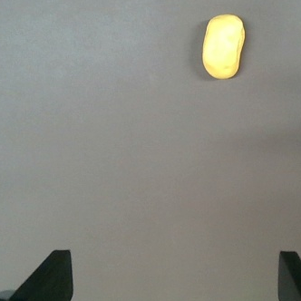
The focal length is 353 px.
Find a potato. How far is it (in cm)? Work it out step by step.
Location: (222, 45)
Edges: (216, 78), (229, 14)
Apparent size = √((229 − 216)² + (78 − 14)²) = 65 px
Physical size ≈ 9.3 cm
Distance = focal length × physical size / apparent size = 353 × 9.3 / 65 = 50.5 cm
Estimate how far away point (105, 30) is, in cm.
54.5
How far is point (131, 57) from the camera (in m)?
0.554
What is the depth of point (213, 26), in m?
0.505
